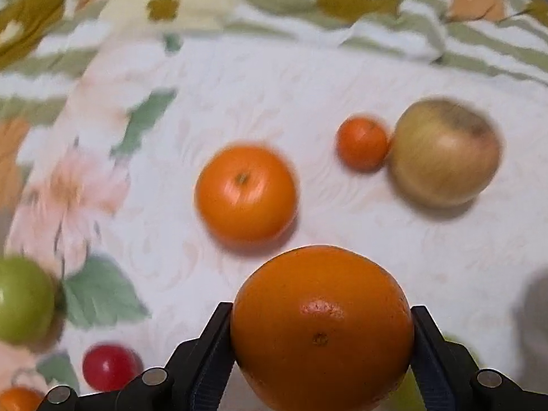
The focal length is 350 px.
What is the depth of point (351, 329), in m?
0.088
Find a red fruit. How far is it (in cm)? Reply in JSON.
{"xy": [110, 366], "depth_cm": 14.3}
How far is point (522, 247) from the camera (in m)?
0.230
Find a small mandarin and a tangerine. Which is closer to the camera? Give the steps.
Small mandarin: pixel (363, 143), depth ≈ 21.5 cm
Tangerine: pixel (245, 194), depth ≈ 17.1 cm
Depths: 17.1 < 21.5
Closer: tangerine
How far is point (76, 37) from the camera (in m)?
0.485
